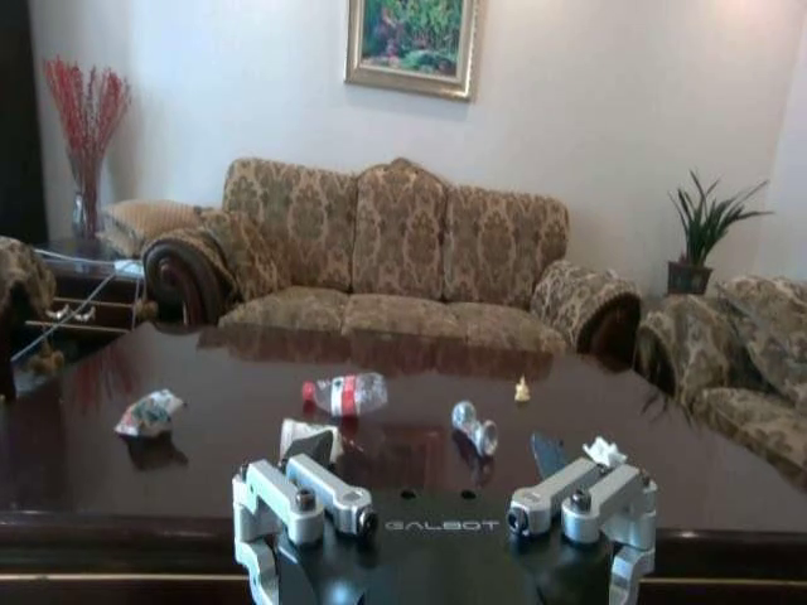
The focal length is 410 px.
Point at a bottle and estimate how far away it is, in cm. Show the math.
Pixel: (343, 393)
Opposite edges: (304, 403), (386, 390)
Span in pixels = sqrt((386 - 304)^2 + (403 - 390)^2) = 83 px
Physical span ≈ 20.5 cm
Depth = focal length * physical span / span in pixels = 410 * 20.5 / 83 = 101.3 cm
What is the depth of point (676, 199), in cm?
283.8
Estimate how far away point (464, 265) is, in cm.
242.4
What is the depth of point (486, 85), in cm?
263.3
